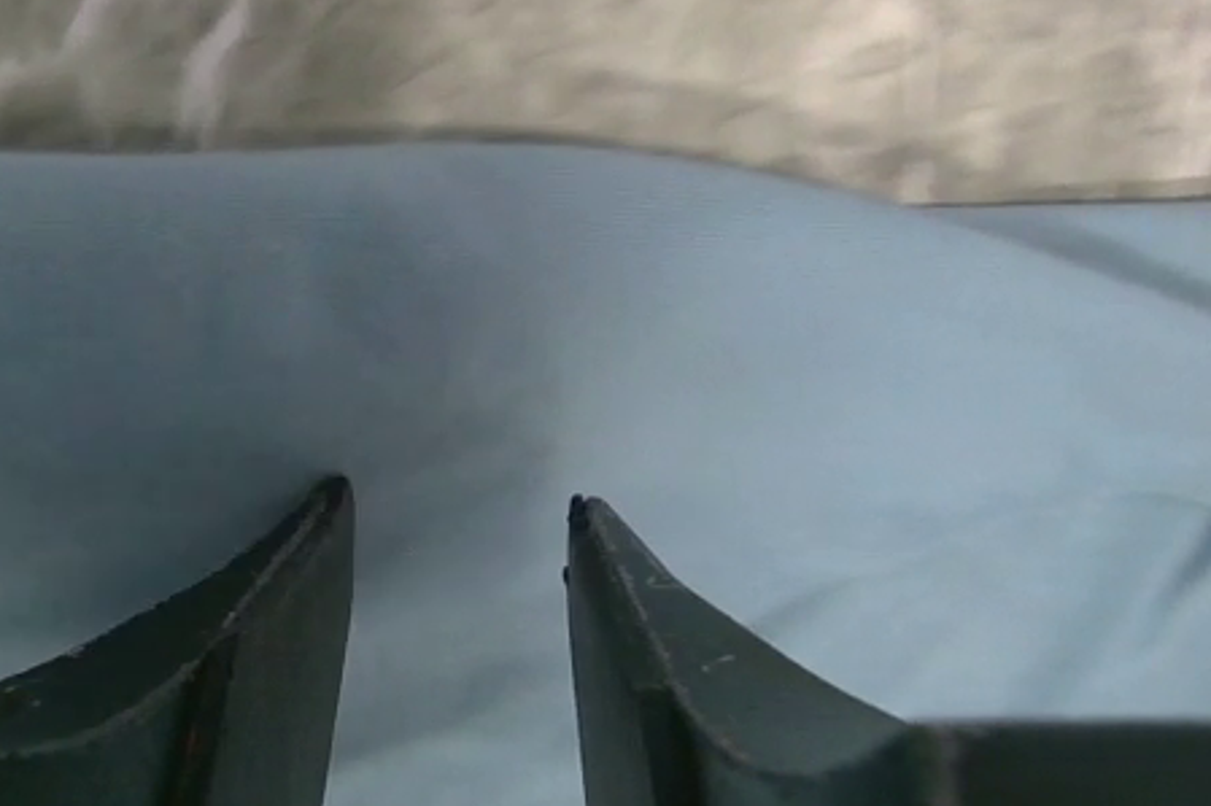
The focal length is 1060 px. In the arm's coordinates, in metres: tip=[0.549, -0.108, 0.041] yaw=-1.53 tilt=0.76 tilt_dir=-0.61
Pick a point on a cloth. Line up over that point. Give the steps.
Cloth: pixel (1028, 462)
Spot straight below the gripper: (397, 466)
Offset right in the picture ~ 0.159 m
Offset up in the picture ~ -0.029 m
Picture right, in the arm's axes = (cos(yaw), sin(yaw)) = (cos(-1.53), sin(-1.53)) = (0.041, -0.999)
Picture up, in the arm's axes = (-sin(yaw), cos(yaw)) = (0.999, 0.041)
Move = offset right * picture right + offset up * picture up = 0.159 * (0.041, -0.999) + (-0.029) * (0.999, 0.041) = (-0.022, -0.160) m
Goal = tip + move = (0.549, -0.108) + (-0.022, -0.160) = (0.527, -0.268) m
Length of the move = sqrt((-0.022)**2 + (-0.160)**2) = 0.162 m
Already lined up (within 0.02 m)? 0.162 >= 0.02, so no
